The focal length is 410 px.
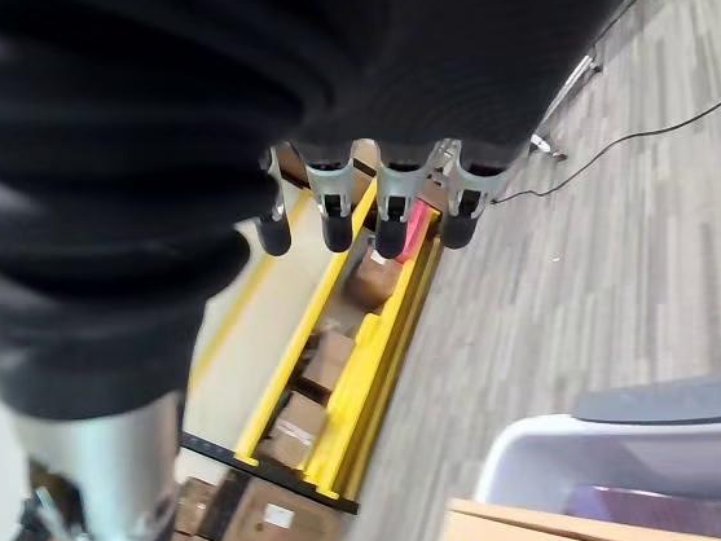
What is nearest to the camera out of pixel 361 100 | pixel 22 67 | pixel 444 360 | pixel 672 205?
pixel 22 67

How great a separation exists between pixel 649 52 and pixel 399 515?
5.735ft

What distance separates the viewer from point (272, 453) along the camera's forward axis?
5.117 feet

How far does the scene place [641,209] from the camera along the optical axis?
1085 mm

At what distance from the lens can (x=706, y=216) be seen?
0.902 metres

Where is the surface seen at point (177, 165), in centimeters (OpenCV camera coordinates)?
(-2.9, -1.6, 6.4)

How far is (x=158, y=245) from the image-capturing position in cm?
6.8

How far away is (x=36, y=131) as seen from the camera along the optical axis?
2.14 inches

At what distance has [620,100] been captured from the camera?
1.433m

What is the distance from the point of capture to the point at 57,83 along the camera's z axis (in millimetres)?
54

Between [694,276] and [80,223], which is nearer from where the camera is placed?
[80,223]

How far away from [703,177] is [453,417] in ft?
3.100

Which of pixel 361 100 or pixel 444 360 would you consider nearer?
pixel 361 100

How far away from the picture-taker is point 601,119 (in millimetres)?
1494

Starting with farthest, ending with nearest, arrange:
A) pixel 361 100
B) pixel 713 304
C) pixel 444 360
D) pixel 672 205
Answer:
1. pixel 444 360
2. pixel 672 205
3. pixel 713 304
4. pixel 361 100

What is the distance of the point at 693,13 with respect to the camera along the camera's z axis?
128.6 cm

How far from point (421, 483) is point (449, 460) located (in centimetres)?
16.9

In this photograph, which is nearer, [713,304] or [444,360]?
[713,304]

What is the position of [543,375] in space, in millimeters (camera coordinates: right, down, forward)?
(482, 282, 1089)

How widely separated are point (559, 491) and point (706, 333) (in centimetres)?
63.4

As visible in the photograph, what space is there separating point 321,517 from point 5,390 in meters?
1.805

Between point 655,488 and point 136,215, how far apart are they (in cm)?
36.7

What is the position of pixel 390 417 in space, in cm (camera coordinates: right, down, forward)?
(13.8, 69.8, 189.1)
